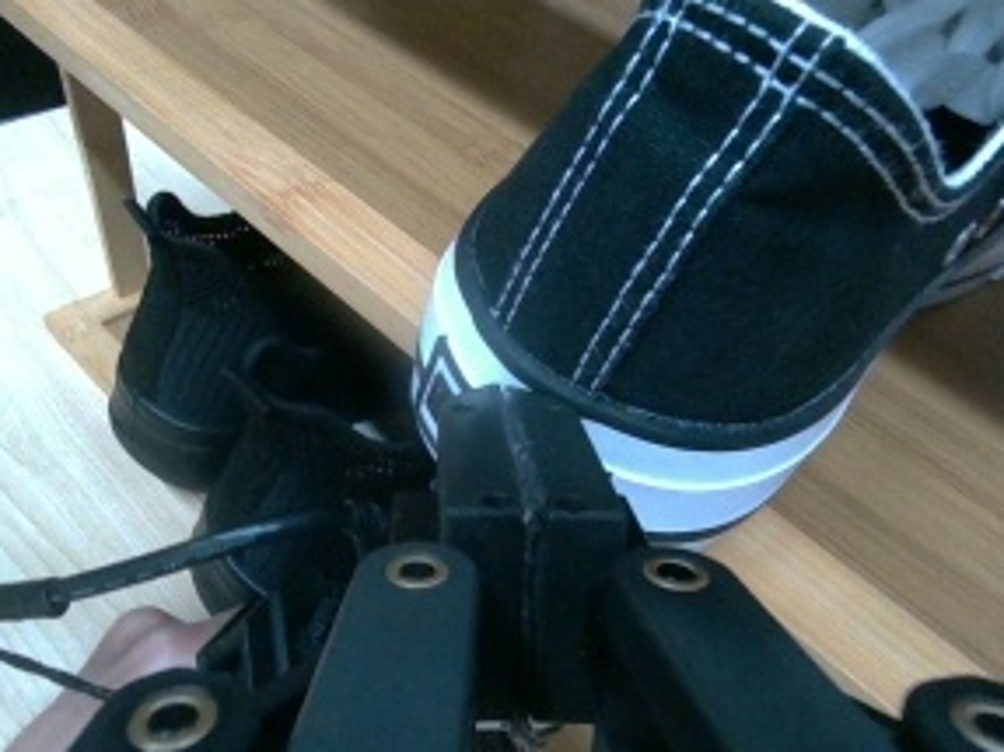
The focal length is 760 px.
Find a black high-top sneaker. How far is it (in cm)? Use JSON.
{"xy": [809, 162], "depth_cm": 10.6}
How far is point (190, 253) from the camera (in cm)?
25.8
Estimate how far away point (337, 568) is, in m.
0.19
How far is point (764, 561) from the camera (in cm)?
13.4
